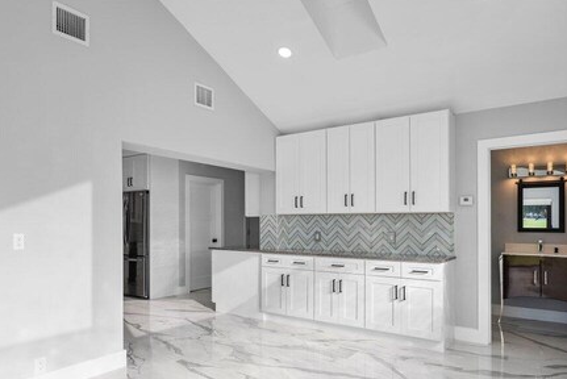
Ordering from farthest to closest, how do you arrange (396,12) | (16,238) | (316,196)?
(316,196), (396,12), (16,238)

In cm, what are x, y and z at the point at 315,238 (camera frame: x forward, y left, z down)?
(571, -42, 67)

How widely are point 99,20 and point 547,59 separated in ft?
12.4

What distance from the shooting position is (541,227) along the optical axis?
18.0ft

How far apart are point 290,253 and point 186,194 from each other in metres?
2.87

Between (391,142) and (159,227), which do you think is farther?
(159,227)

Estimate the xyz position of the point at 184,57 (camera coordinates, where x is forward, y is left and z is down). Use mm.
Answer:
(4323, 1003, -1323)

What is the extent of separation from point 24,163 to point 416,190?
3662mm

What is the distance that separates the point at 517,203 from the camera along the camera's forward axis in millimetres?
5673

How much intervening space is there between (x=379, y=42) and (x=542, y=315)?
399 centimetres

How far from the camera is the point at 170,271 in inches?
272

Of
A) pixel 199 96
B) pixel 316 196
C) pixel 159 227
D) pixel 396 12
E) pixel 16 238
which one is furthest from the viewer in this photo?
pixel 159 227

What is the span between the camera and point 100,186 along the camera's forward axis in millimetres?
3425

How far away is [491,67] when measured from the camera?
13.3 feet

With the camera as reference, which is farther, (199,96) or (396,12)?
(199,96)

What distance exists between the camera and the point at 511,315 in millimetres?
5612

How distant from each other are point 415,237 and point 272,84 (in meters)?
2.39

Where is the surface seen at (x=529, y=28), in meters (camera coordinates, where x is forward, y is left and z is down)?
(3.59, -1.94, -1.27)

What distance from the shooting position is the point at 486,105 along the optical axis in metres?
4.55

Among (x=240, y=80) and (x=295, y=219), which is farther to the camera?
(x=295, y=219)

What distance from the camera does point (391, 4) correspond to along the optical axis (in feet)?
11.8

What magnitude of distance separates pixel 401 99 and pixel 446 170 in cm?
90

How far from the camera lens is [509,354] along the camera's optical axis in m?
3.99
